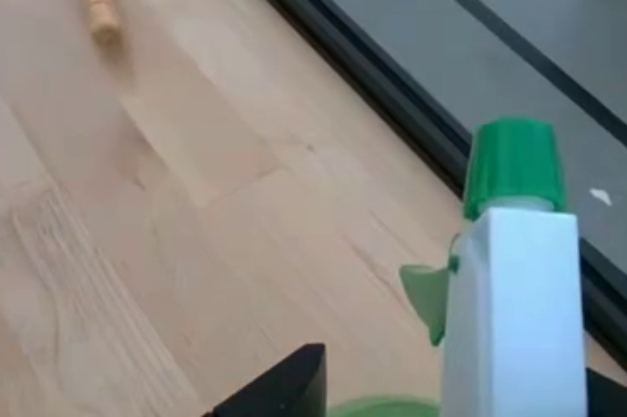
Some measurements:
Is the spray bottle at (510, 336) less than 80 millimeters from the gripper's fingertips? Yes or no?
Yes
